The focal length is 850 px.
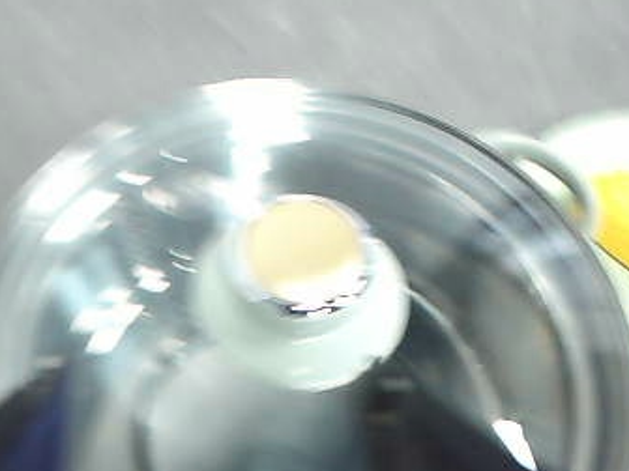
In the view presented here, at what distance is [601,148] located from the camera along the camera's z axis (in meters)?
0.538

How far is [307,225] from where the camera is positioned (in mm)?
274

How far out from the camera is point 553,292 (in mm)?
351

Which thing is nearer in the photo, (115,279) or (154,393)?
(154,393)

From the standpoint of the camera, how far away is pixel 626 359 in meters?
0.326

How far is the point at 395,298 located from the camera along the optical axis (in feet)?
0.964

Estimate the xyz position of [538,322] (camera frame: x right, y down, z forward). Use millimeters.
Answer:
(89, 35, 358)

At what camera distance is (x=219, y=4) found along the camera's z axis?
60.2 centimetres

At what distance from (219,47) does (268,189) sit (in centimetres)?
22.3

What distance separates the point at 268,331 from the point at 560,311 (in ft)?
0.428

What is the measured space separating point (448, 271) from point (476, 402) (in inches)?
2.42

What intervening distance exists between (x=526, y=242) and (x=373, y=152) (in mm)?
74

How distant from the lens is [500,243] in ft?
1.201

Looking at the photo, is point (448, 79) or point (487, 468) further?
point (448, 79)

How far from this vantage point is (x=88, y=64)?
0.564 meters

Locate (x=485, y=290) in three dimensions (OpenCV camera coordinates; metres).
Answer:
(0.073, 0.024, 0.380)

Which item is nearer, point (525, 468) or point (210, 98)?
point (525, 468)
